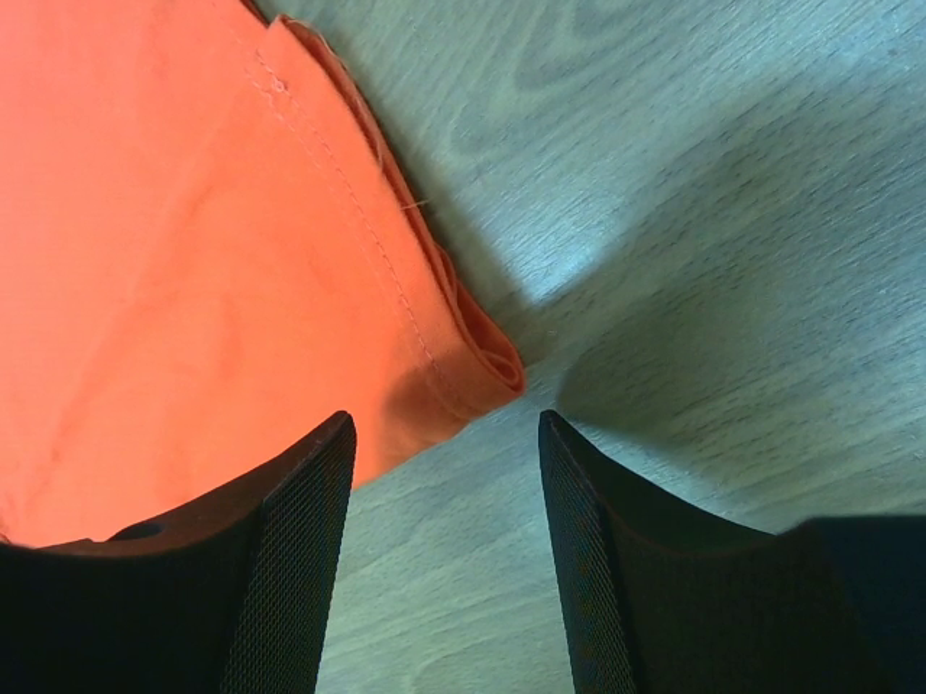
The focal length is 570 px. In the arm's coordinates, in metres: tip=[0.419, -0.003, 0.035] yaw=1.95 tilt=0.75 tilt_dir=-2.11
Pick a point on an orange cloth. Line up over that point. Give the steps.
Orange cloth: at (226, 275)
Going straight down, the gripper lands at: (453, 418)
Error right in the picture ≈ -0.101 m
Error up in the picture ≈ 0.030 m
Picture right, in the arm's axes = (cos(yaw), sin(yaw)) = (cos(1.95), sin(1.95)) = (-0.370, 0.929)
Picture up, in the arm's axes = (-sin(yaw), cos(yaw)) = (-0.929, -0.370)
Move = error right × picture right + error up × picture up = -0.101 × (-0.370, 0.929) + 0.030 × (-0.929, -0.370) = (0.010, -0.105) m
New position = tip + move = (0.419, -0.003) + (0.010, -0.105) = (0.429, -0.108) m
Length of the move = √(0.010² + (-0.105)²) = 0.105 m
Lined up before the move (within 0.02 m)? 0.105 ≥ 0.02, so no
